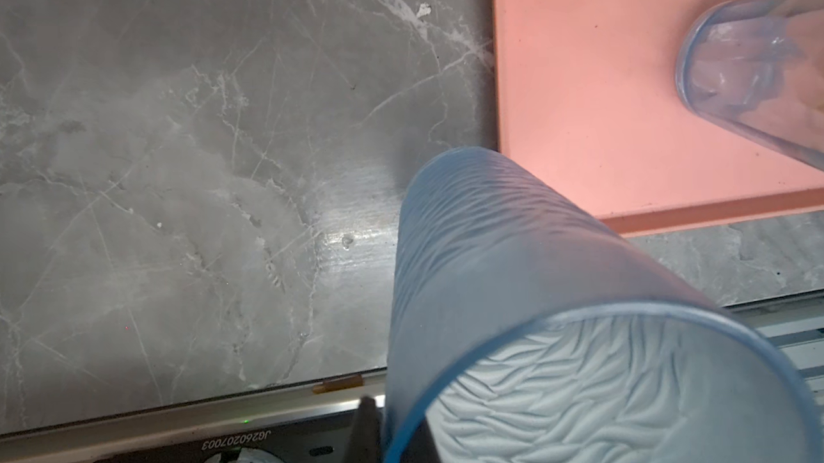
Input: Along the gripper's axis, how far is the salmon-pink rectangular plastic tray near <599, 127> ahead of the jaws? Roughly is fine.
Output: 16 centimeters
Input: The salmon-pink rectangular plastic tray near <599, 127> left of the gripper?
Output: no
